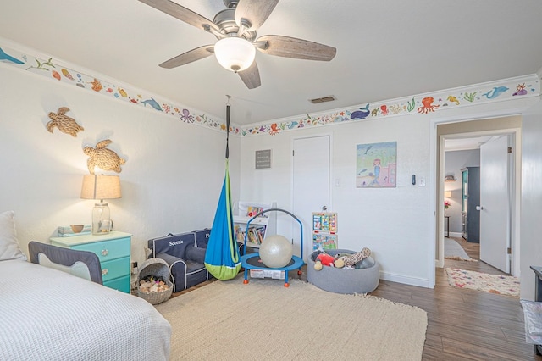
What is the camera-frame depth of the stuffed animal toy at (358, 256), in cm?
312.1
